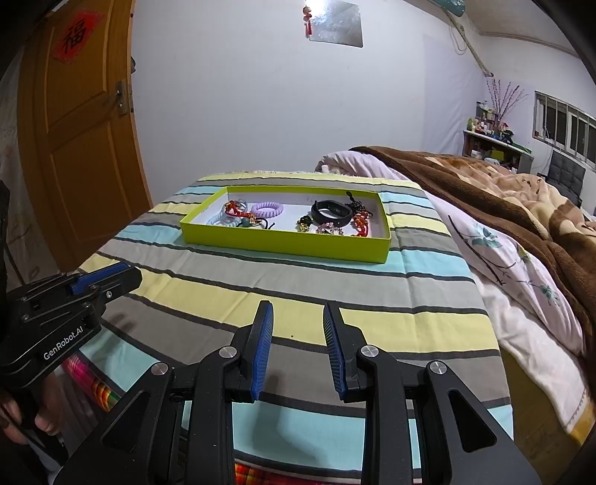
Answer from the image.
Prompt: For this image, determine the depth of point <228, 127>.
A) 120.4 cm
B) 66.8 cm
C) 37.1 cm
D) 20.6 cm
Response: A

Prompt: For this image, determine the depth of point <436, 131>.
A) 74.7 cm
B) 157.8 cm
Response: B

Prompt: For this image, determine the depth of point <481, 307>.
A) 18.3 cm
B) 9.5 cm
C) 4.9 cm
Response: A

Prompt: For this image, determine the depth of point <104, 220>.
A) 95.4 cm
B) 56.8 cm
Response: A

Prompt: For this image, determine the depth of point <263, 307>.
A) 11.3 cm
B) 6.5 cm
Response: A

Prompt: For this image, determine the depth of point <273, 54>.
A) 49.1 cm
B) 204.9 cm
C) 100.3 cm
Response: C

